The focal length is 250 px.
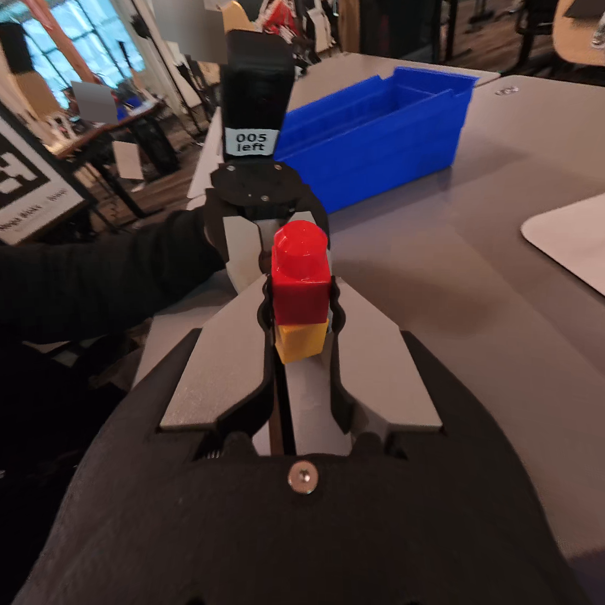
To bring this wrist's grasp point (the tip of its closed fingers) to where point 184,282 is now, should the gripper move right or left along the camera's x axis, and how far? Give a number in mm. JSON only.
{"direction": "left", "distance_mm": 154}

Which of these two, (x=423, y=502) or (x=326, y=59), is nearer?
(x=423, y=502)

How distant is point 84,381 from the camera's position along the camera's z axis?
421 mm

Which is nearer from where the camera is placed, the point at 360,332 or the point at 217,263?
the point at 360,332

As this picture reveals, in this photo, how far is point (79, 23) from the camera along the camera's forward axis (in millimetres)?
4079

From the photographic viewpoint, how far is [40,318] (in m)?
0.331

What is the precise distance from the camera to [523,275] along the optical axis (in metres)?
0.234

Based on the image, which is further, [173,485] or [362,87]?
[362,87]

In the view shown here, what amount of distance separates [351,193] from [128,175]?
4.107 m

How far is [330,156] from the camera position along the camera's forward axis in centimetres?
32.4

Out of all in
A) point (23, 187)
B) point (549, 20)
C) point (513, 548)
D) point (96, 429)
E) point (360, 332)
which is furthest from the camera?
point (549, 20)

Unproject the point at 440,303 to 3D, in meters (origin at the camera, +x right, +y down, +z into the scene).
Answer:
(0.130, 0.001, 0.240)

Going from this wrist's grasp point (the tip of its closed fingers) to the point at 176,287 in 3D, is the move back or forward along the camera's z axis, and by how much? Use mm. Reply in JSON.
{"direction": "forward", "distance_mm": 177}

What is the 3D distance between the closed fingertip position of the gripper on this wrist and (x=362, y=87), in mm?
479

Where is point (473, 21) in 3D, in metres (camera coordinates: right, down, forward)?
(2.573, -4.229, 3.821)

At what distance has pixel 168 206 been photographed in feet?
9.305

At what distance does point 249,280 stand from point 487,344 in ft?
0.635

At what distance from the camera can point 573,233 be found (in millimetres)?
243

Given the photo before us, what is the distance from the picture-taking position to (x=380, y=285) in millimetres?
275

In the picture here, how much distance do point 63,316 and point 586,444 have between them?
523mm

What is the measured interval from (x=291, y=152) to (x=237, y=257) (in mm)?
406

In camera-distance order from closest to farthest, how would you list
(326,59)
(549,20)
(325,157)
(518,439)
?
(518,439) → (325,157) → (326,59) → (549,20)

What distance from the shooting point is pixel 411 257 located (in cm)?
28.8

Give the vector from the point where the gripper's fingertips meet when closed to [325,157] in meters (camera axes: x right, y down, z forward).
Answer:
(0.030, -0.170, 0.172)

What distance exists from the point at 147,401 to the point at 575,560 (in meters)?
0.213

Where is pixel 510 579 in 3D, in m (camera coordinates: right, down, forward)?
(0.031, 0.042, 0.038)

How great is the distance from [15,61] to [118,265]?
2374 millimetres
